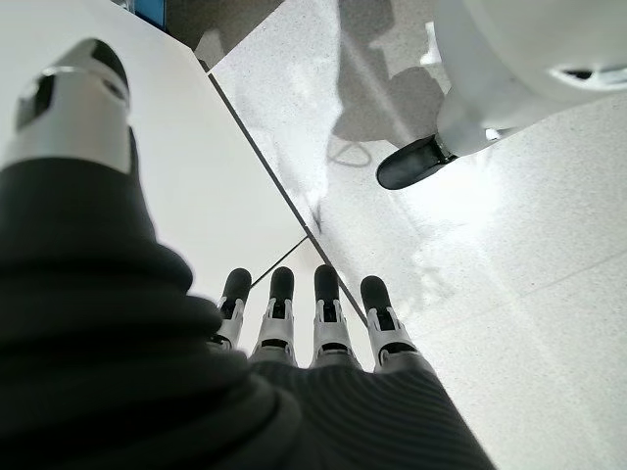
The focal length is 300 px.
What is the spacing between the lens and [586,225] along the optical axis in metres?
0.519

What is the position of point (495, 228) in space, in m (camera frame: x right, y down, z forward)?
(0.357, 0.020, 0.552)

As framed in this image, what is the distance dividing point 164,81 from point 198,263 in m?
0.257

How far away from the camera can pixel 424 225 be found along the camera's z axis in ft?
1.899

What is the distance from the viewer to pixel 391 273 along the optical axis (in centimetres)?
60.3

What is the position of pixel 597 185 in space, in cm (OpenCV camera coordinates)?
(49.1, -5.1, 50.8)

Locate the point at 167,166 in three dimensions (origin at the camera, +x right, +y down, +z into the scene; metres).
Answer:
(-0.123, -0.050, 0.304)

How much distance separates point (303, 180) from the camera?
0.620m

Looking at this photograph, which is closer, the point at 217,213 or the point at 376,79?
the point at 217,213

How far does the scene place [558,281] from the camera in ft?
1.771

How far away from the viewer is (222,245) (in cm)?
31.2

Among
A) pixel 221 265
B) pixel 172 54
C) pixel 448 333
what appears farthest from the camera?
pixel 448 333

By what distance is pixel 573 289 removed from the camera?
53.6 centimetres

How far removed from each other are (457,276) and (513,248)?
103 millimetres

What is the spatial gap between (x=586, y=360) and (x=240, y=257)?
636 millimetres

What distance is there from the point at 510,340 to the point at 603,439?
22.4 cm

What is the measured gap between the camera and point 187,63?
49.4cm

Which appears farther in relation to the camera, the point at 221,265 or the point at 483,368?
the point at 483,368

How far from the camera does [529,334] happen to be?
21.98 inches

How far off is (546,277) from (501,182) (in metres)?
0.181

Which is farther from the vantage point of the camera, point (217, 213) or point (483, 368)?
point (483, 368)

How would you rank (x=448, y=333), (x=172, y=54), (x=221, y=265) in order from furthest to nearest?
1. (x=448, y=333)
2. (x=172, y=54)
3. (x=221, y=265)

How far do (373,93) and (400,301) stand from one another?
39.8cm
